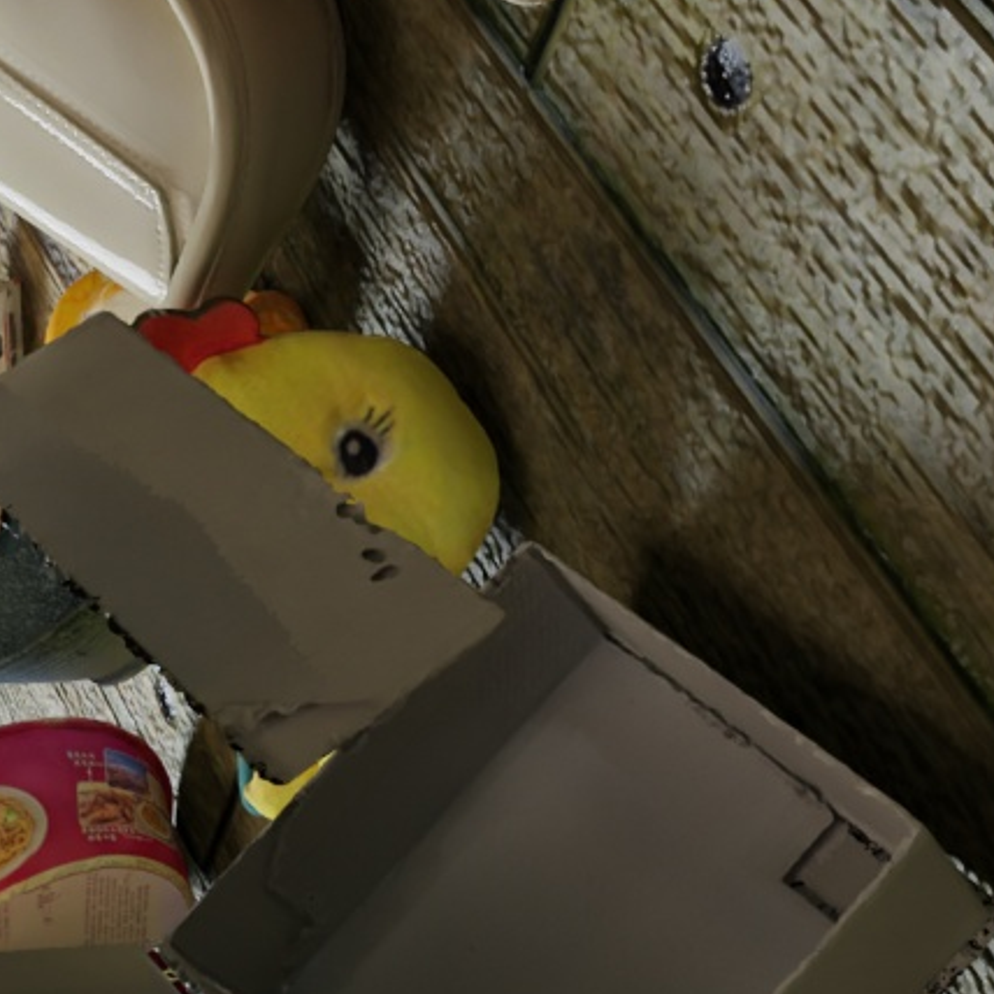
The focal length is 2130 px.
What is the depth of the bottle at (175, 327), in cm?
78.6
